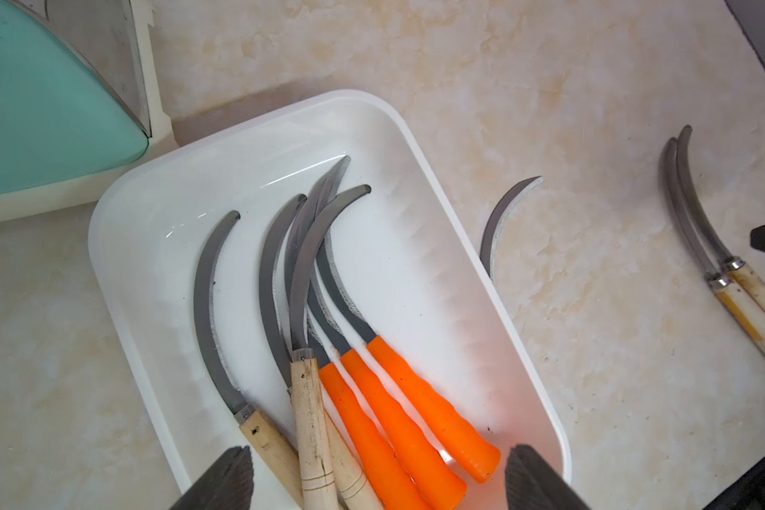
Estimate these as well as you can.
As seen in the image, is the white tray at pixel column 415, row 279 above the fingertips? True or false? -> True.
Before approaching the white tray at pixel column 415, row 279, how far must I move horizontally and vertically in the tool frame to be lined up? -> 0.039 m to the right, 0.077 m down.
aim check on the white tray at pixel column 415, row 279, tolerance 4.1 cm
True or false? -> false
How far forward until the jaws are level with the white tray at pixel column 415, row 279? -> Approximately 0.235 m.
